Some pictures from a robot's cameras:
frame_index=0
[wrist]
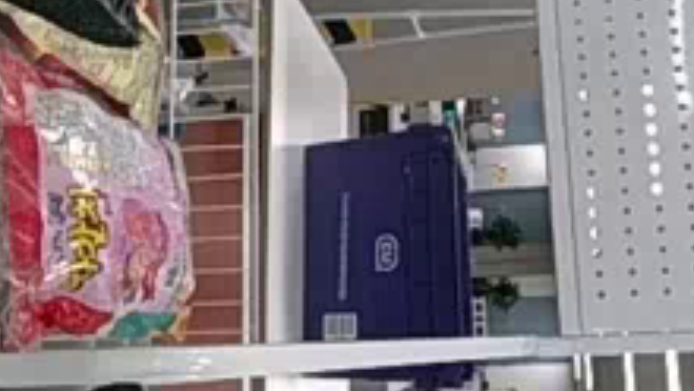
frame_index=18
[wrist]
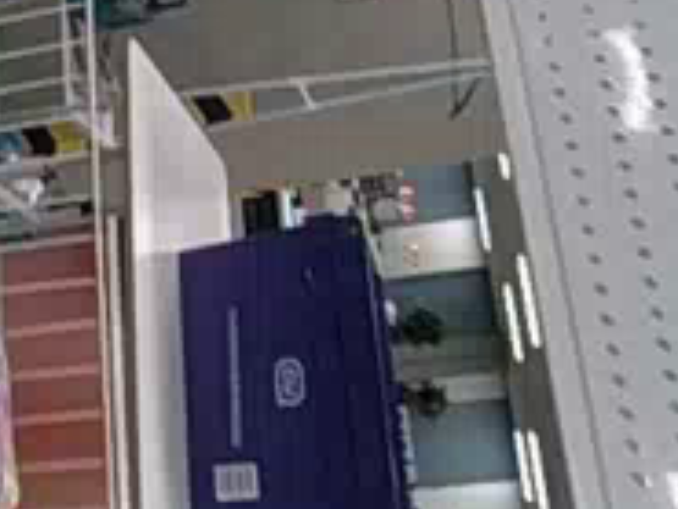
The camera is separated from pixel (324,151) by 2.82 meters.
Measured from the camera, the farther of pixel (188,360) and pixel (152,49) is pixel (152,49).
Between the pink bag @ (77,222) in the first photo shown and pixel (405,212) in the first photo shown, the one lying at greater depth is pixel (405,212) in the first photo shown.
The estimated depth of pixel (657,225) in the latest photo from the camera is 0.44 meters.
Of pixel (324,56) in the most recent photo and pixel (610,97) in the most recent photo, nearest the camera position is pixel (610,97) in the most recent photo.
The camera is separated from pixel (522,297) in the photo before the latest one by 9.13 meters.
